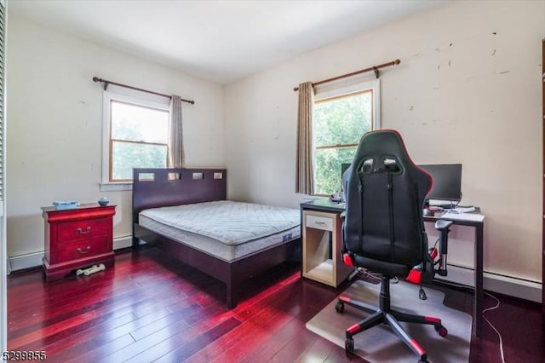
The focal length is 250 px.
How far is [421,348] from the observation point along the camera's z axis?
1.29 m

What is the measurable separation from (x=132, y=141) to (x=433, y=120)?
355cm

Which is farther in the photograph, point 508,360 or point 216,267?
point 216,267

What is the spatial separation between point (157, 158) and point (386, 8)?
3.30 m

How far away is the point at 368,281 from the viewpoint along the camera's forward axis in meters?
2.32

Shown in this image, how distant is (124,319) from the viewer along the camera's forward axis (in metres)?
1.71

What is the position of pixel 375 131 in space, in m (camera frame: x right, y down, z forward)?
(0.60, -0.29, 1.42)

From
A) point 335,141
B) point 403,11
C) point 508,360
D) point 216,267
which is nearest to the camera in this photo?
point 508,360

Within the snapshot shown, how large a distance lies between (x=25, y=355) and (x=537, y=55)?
3.95 meters

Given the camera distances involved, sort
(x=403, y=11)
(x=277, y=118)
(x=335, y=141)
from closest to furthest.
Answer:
(x=403, y=11) < (x=335, y=141) < (x=277, y=118)

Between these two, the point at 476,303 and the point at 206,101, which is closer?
the point at 476,303

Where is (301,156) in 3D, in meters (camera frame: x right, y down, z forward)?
(0.37, -0.32, 3.11)

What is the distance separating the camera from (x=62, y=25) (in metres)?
2.63

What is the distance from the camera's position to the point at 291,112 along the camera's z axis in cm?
340

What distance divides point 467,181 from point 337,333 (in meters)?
1.74

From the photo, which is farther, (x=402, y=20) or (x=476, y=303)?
(x=402, y=20)

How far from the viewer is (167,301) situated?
1.96 meters

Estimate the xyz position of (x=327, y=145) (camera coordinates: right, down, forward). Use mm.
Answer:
(695, -458, 3111)

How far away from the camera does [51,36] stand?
2.69m

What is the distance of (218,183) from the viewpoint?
417 cm

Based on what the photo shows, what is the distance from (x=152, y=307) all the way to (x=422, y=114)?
292cm

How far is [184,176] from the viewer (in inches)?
146

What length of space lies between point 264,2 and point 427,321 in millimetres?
2814
